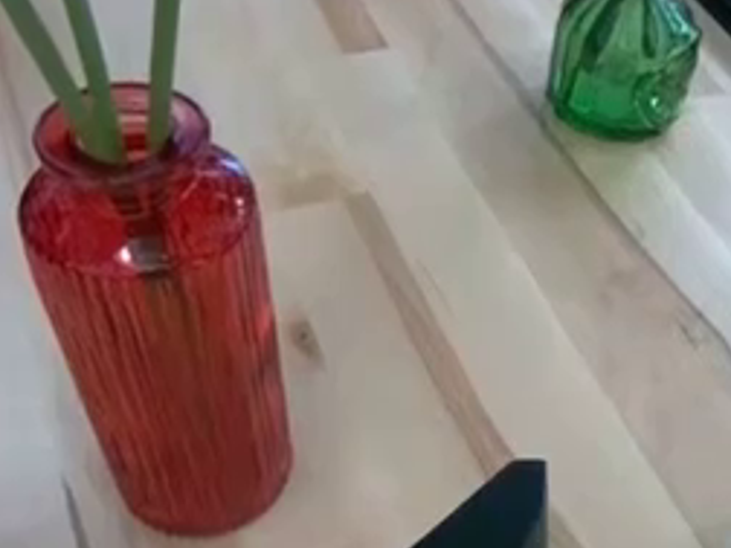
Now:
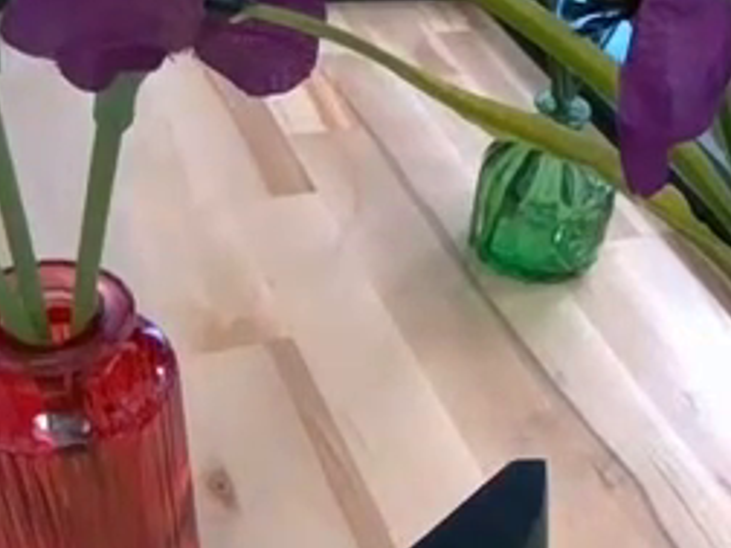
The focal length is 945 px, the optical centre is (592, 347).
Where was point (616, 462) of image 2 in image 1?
[701, 320]
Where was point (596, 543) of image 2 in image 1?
[679, 399]
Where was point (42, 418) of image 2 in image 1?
[123, 244]
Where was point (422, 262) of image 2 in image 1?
[498, 119]
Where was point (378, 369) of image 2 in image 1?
[456, 225]
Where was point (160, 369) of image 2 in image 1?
[239, 200]
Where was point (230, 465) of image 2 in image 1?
[312, 317]
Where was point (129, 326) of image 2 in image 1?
[204, 150]
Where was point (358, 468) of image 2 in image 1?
[438, 321]
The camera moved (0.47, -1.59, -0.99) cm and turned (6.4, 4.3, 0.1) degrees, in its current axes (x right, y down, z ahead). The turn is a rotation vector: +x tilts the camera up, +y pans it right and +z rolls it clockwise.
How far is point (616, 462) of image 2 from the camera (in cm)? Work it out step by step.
Match in image 1: (701, 320)
Lens distortion: small
With the camera's turn undone = (701, 320) rotated by (-6.4, -4.3, -0.1) degrees = (630, 426)
Disparity in y = 426 − 462 = -36 px
Pixels from centre = 426 − 347 = 79 px
Depth = (focal length × move down − pixels from centre × move ahead) / disparity = (945 × (-1.59) − 79 × (-0.99)) / (-36) = (-1502.55 − (-78.21)) / (-36) = -1424.34 / (-36) = 39.6 cm
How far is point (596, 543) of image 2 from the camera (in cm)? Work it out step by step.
Match in image 1: (679, 399)
Lens distortion: small
With the camera's turn undone = (679, 399) rotated by (-6.4, -4.3, -0.1) degrees = (609, 506)
Disparity in y = 506 − 543 = -37 px
Pixels from centre = 506 − 347 = 159 px
Depth = (focal length × move down − pixels from centre × move ahead) / disparity = (945 × (-1.59) − 159 × (-0.99)) / (-37) = (-1502.55 − (-157.41)) / (-37) = -1345.14 / (-37) = 36.4 cm
